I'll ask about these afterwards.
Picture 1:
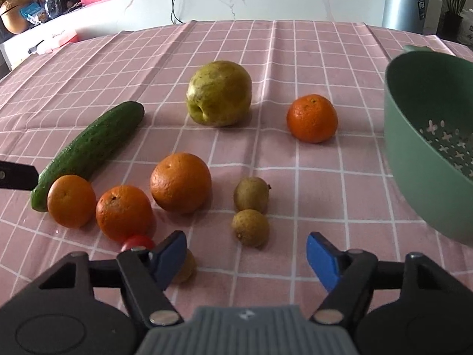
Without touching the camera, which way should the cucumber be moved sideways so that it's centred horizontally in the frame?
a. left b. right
b
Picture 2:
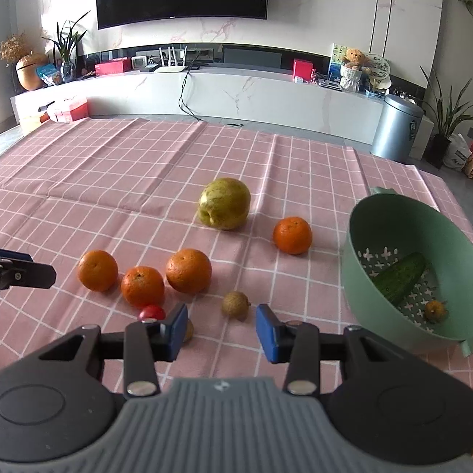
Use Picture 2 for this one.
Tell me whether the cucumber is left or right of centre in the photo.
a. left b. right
b
